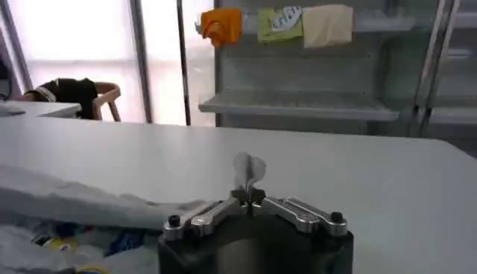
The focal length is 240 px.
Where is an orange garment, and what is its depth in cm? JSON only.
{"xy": [220, 21], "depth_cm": 103.8}
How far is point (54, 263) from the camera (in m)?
0.225
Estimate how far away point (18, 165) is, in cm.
43.9
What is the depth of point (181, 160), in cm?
45.1
